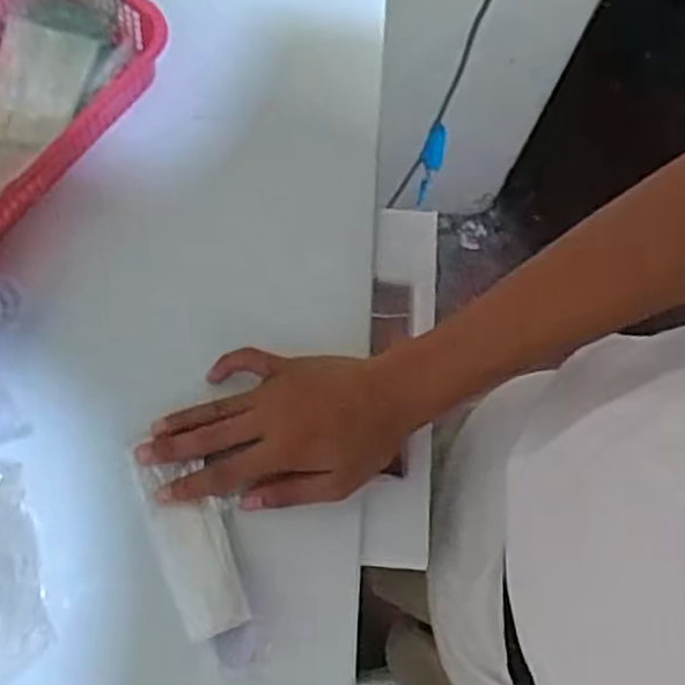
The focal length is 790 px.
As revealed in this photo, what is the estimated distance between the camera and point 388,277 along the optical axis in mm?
573

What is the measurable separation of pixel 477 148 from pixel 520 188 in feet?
1.579

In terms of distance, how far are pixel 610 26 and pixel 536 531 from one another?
1276 millimetres

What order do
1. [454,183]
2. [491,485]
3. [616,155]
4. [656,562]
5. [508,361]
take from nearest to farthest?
[656,562], [508,361], [491,485], [454,183], [616,155]

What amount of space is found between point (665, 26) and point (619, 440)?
130.1 cm

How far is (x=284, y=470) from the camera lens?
49.3 centimetres

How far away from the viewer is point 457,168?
4.348 ft

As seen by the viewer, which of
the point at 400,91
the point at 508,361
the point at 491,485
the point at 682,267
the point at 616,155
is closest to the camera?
the point at 682,267

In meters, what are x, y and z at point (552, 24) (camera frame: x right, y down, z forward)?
(0.245, -0.370, 0.940)

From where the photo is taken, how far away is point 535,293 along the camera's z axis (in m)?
0.468

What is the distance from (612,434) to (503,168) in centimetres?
100.7

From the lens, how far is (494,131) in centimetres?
122.3

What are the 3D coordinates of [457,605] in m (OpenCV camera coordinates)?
(0.077, 0.176, 0.525)

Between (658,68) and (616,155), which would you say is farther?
(616,155)

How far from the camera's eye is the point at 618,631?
0.336 metres

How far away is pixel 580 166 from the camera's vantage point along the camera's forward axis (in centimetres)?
170.7

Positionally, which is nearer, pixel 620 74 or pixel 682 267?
pixel 682 267

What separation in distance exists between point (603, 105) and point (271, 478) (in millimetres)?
1376

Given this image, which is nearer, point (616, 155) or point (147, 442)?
point (147, 442)

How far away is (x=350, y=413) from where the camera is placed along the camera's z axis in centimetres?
49.7

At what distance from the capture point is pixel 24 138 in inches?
21.38

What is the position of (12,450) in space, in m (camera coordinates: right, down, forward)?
(-0.217, 0.071, 0.507)

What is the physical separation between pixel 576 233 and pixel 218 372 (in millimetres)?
243
